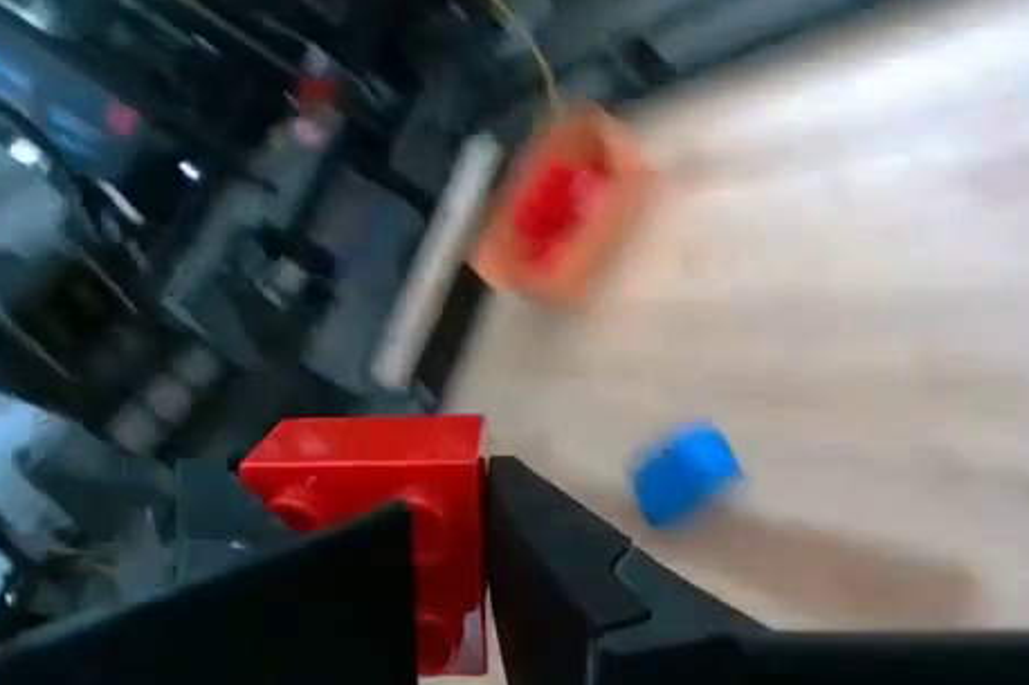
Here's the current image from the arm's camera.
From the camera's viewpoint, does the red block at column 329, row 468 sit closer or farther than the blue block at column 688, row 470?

closer

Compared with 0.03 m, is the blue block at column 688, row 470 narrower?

No.

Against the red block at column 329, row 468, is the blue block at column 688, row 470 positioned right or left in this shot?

right

